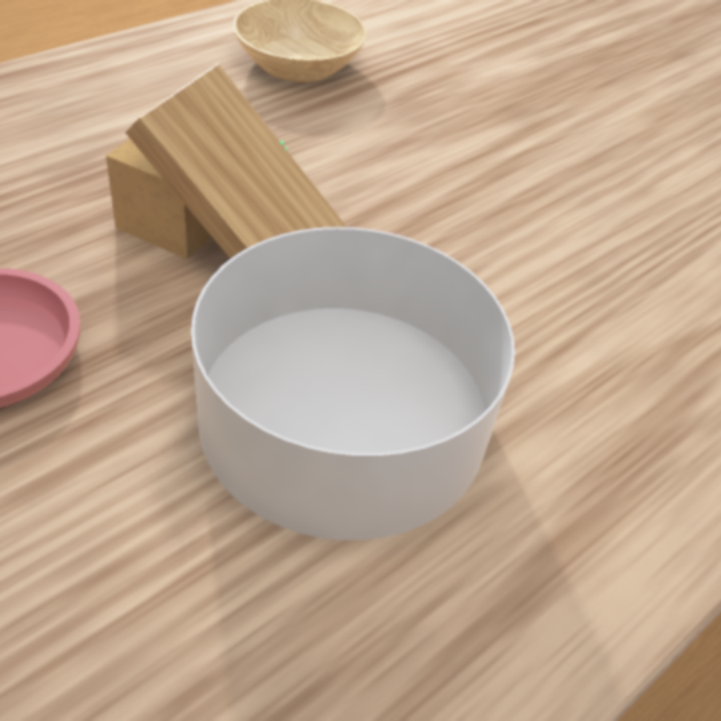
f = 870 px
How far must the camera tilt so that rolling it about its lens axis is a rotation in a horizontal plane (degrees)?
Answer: 44 degrees
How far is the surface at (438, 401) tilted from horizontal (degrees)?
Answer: 0 degrees
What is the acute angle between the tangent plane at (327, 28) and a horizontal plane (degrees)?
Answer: 51 degrees
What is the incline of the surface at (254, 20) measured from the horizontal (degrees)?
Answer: 59 degrees
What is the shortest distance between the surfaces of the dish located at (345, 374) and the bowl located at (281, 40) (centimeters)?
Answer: 23 cm
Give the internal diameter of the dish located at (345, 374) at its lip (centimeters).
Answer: 14 cm
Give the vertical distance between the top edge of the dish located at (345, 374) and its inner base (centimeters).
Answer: 5 cm
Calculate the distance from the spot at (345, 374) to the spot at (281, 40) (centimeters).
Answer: 36 cm
